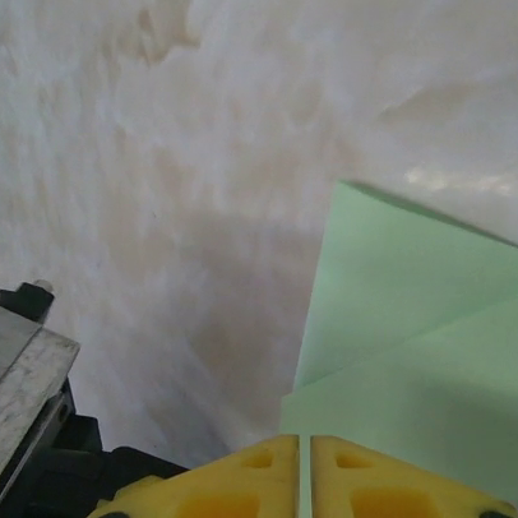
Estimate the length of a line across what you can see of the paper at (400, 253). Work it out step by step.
Real span: about 3.3 cm
Edges: (375, 191), (432, 328)
Span in the image = sqrt((432 - 375)^2 + (328 - 191)^2) = 148 px
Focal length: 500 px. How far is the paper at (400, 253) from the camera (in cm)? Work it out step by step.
Distance from the camera = focal length * real span / span in the image = 500 * 3.3 / 148 = 11.1 cm
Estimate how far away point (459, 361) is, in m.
0.104
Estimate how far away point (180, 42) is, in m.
0.168
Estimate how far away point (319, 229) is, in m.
0.130
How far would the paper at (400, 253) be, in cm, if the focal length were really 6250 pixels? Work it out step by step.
Distance from the camera = focal length * real span / span in the image = 6250 * 3.3 / 148 = 139.4 cm
